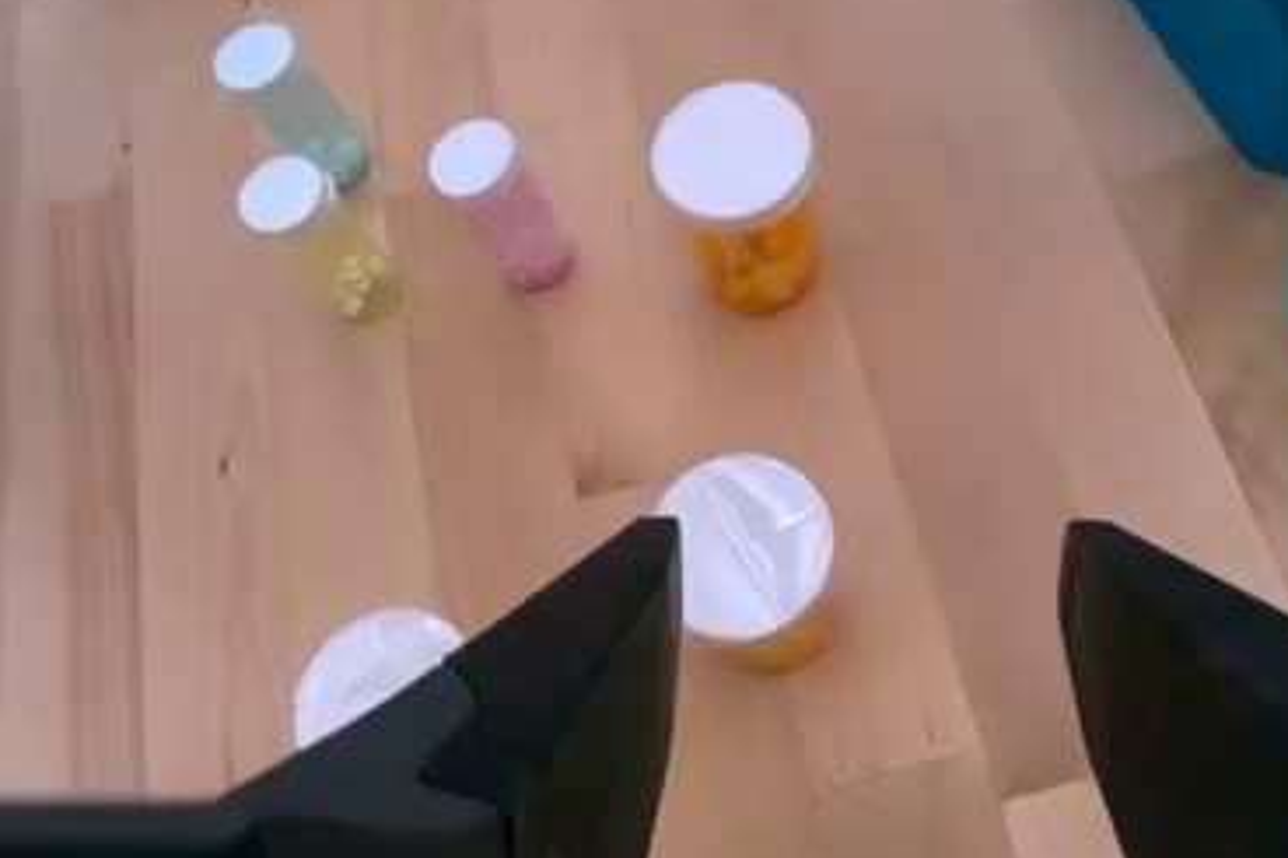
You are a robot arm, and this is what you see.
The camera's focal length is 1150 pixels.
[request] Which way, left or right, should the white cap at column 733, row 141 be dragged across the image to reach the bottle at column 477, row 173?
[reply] left
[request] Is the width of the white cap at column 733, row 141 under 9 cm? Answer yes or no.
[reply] Yes
